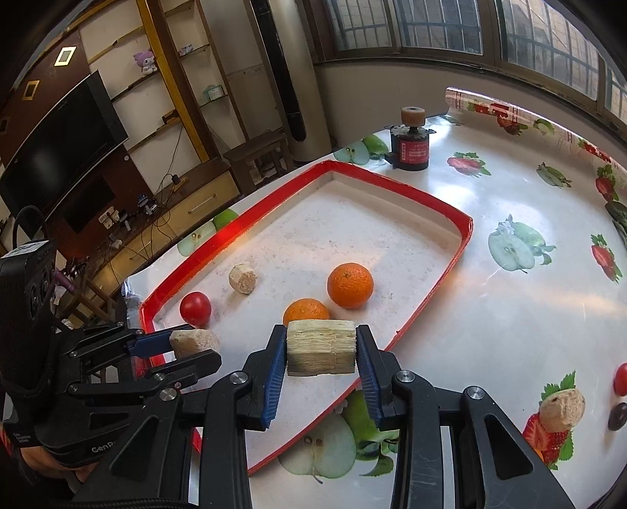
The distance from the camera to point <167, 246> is 148.7 centimeters.
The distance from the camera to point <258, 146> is 131.6 centimeters.
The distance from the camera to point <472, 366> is 14.3 centimeters.
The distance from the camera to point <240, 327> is 20.3 centimeters.
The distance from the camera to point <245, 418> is 6.4 centimeters.
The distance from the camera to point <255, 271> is 24.1 centimeters.
